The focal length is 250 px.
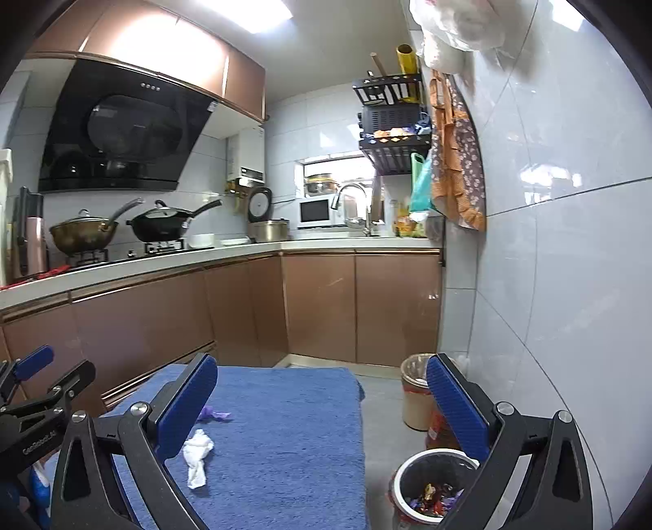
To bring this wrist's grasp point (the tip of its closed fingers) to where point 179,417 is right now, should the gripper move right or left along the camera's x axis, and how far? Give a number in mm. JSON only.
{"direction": "left", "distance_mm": 53}

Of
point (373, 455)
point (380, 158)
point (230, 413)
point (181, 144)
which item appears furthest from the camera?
point (380, 158)

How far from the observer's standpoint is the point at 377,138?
112.3 centimetres

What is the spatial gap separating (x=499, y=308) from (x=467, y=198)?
42.7cm

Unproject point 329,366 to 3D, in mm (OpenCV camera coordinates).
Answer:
(50, 516, 1502)

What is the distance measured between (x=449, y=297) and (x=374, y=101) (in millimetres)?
1194

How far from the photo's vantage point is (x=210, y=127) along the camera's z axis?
52.49 inches

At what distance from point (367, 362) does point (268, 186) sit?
1.626m

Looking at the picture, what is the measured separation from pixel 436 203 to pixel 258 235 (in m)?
1.125

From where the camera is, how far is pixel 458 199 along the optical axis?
82.6cm

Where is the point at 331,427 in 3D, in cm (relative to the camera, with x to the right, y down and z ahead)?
(1.9, 28.4, 43.7)

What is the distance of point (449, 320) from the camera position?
1.014m

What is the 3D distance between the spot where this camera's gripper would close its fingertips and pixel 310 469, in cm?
33.7

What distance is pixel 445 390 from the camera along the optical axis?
88mm

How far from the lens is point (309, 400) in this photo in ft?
1.740

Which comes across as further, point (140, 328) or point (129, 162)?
point (129, 162)

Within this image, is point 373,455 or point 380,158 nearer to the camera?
point 373,455

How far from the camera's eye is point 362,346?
1394 millimetres

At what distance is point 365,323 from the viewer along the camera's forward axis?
4.469ft

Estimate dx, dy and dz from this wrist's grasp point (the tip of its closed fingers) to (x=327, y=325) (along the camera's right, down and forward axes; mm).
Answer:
(29, 207, 1326)

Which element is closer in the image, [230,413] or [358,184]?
[230,413]

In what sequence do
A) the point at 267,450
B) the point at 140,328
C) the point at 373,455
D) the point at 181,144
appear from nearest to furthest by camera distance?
the point at 267,450
the point at 140,328
the point at 373,455
the point at 181,144

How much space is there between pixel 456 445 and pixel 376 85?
177.6 centimetres

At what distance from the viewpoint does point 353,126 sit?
5.590 feet

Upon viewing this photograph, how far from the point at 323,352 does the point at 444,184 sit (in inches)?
45.17

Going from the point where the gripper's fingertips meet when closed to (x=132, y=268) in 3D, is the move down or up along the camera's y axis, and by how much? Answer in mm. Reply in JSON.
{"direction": "up", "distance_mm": 85}

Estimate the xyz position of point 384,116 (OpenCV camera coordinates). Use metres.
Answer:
(0.355, -0.953, 1.164)
